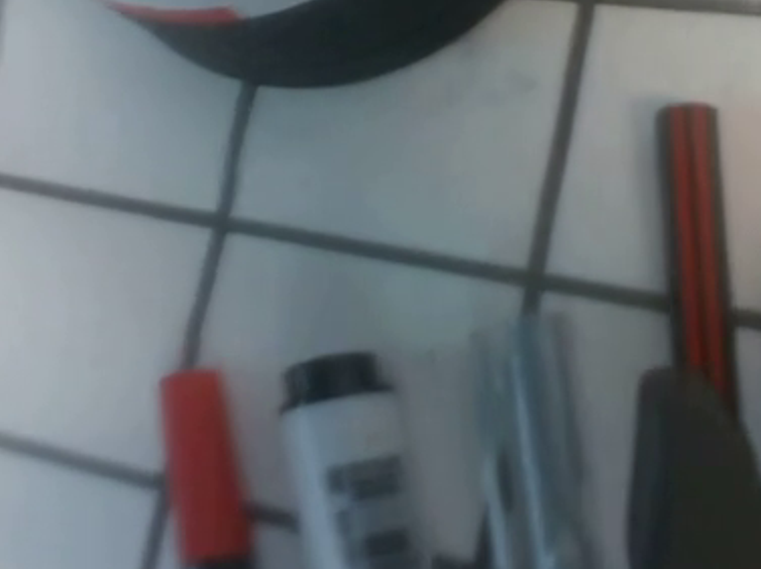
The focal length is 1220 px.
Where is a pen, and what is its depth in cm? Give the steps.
Location: (212, 525)
Edge pixels: (177, 537), (249, 528)
Apparent span = √((249 − 177)² + (537 − 528)²) = 73 px
True span ≈ 1.0 cm
Distance = focal length × true span ÷ apparent span = 1220 × 1.0 ÷ 73 = 16.7 cm
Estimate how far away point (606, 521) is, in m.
0.16
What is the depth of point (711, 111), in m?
0.16
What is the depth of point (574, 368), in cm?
16.6
